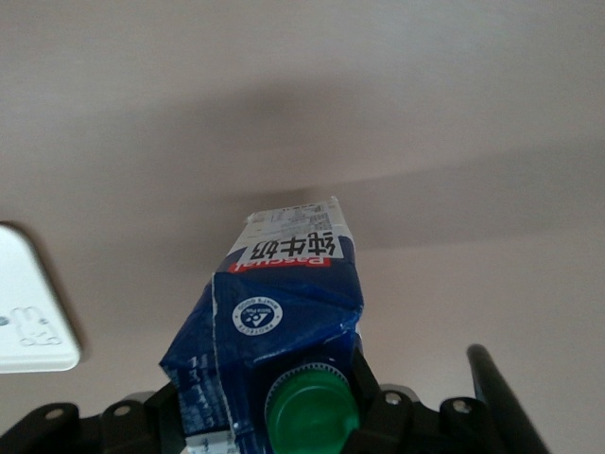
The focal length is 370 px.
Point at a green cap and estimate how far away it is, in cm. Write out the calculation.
Position in the image: (312, 409)
Edges: (267, 411), (357, 411)
Size in the image = 357 - 267 = 90 px
Real size: about 2.9 cm
Distance from the camera = focal length * real size / size in the image = 370 * 2.9 / 90 = 11.9 cm
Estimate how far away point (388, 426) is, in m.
0.097
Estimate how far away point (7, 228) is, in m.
0.419
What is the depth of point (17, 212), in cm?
41.6
